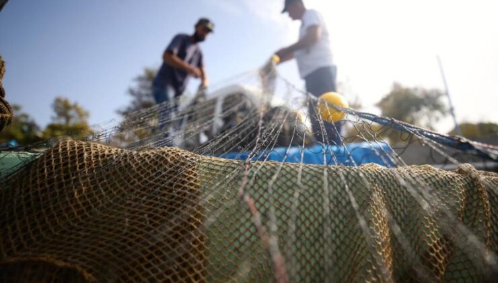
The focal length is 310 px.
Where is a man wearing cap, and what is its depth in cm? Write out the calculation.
Pixel: (182, 65)
Endpoints: (160, 128), (206, 19)
Span in pixels = sqrt((206 - 160)**2 + (128 - 19)**2) = 118 px
Physical span ~ 136.7 cm
Depth = focal length * physical span / span in pixels = 310 * 136.7 / 118 = 359.1 cm
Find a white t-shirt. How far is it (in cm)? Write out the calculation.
Pixel: (315, 50)
Endpoints: (311, 73), (315, 10)
Span in pixels = sqrt((315 - 311)**2 + (73 - 10)**2) = 63 px
Physical span ~ 60.5 cm
Depth = focal length * physical span / span in pixels = 310 * 60.5 / 63 = 297.7 cm
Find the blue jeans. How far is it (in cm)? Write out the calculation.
Pixel: (317, 89)
Endpoints: (319, 68), (326, 143)
Span in pixels = sqrt((326 - 319)**2 + (143 - 68)**2) = 75 px
Physical span ~ 70.2 cm
Depth = focal length * physical span / span in pixels = 310 * 70.2 / 75 = 290.2 cm
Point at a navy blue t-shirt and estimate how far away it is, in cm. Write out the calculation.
Pixel: (186, 55)
Endpoints: (165, 87), (191, 36)
Span in pixels = sqrt((191 - 165)**2 + (87 - 36)**2) = 57 px
Physical span ~ 66.3 cm
Depth = focal length * physical span / span in pixels = 310 * 66.3 / 57 = 360.6 cm
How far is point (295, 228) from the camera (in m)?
1.333
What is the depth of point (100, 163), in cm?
142.8
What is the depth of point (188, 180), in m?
1.377
